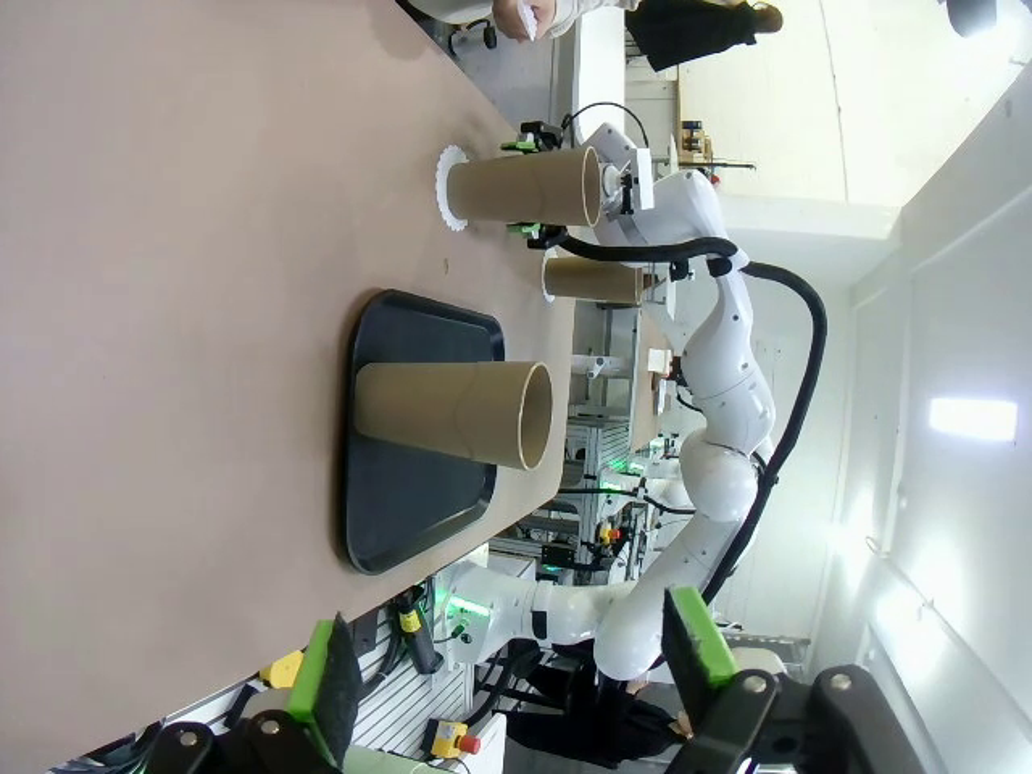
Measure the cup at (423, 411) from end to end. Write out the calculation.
Actual span ≈ 16.7 cm
Edge pixels: (353, 408), (550, 417)
Span in pixels = √((550 - 353)² + (417 - 408)²) = 197 px
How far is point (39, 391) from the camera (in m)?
0.222
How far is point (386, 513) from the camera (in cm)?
55.4
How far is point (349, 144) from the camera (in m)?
0.443
